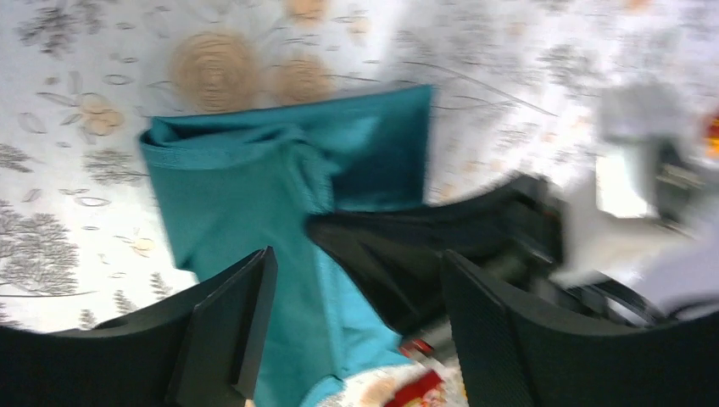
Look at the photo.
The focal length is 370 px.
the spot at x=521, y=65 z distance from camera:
10 in
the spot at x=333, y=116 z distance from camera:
8 in
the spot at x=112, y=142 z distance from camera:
6 in
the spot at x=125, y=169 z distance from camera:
7 in
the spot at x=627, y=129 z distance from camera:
5 in
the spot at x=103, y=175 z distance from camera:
6 in
